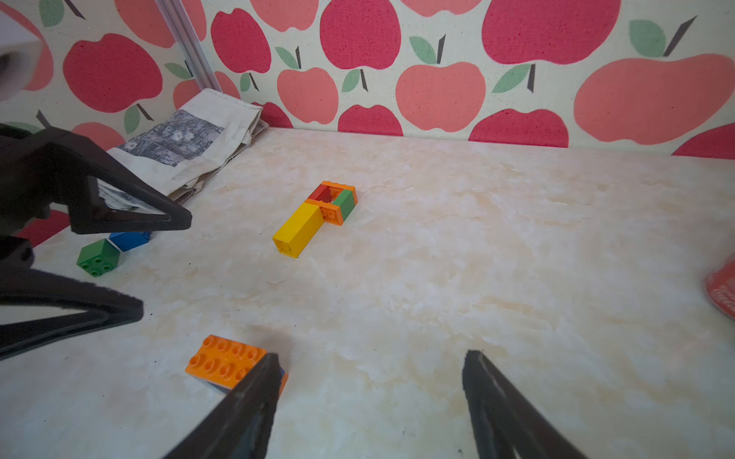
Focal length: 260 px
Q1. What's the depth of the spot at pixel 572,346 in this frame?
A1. 248 millimetres.

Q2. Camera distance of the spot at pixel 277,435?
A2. Roughly 229 millimetres.

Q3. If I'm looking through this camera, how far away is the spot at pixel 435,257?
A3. About 342 millimetres.

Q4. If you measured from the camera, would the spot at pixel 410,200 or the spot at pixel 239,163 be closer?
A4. The spot at pixel 410,200 is in front.

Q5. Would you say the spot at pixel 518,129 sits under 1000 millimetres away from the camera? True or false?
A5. true

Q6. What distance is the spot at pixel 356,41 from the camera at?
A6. I'd estimate 530 millimetres.

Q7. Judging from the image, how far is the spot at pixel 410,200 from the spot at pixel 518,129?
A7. roughly 295 millimetres

